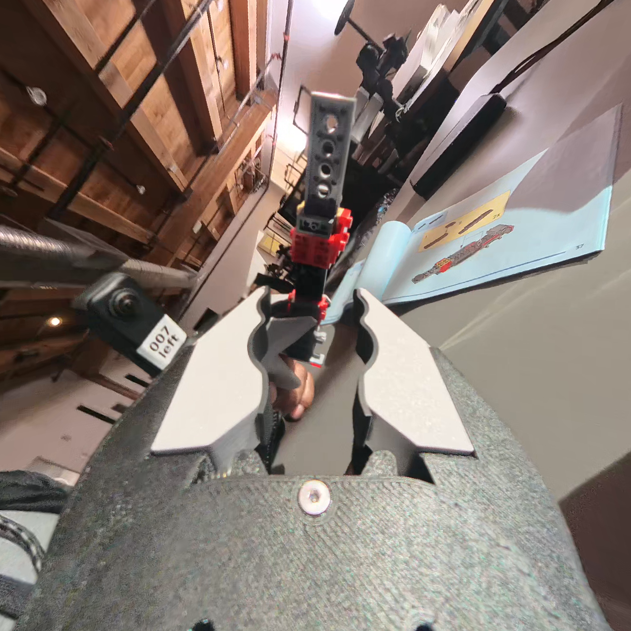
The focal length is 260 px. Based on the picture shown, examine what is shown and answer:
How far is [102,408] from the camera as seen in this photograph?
4.592m

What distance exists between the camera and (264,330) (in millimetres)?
106

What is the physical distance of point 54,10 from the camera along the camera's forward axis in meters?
1.856

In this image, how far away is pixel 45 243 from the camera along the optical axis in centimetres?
219.5

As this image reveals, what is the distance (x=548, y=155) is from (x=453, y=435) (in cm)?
25.6

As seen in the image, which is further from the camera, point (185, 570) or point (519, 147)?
point (519, 147)

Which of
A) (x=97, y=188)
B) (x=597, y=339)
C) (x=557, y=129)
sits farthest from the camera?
(x=97, y=188)

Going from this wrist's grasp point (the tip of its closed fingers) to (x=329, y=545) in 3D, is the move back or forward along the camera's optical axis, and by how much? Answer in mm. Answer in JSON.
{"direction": "back", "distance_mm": 108}

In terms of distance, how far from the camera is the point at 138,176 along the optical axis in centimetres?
411.2

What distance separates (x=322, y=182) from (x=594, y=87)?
10.26 inches

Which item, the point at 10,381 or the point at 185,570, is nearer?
the point at 185,570

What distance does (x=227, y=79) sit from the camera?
15.552 ft

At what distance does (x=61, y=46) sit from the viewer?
7.225 ft

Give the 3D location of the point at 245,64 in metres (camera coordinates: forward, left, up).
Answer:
(4.582, 1.214, 4.337)

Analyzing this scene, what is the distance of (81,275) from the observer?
2.751 meters

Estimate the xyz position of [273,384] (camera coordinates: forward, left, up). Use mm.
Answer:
(196, 31, -51)

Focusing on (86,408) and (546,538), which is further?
(86,408)

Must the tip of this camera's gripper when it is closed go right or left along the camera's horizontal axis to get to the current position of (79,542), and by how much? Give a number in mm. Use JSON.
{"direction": "left", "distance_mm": 41}

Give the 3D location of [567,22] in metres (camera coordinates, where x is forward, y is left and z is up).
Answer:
(0.301, -0.286, 0.333)

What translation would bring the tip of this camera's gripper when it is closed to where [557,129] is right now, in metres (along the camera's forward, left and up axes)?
(0.062, -0.198, 0.136)

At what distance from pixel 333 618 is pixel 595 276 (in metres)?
0.174

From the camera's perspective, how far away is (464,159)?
0.341m

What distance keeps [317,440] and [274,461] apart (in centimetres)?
9.6

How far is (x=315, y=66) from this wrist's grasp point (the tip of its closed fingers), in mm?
5899

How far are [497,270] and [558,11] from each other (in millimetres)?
431

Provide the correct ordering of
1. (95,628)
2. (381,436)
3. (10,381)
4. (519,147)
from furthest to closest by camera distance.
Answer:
(10,381), (519,147), (381,436), (95,628)
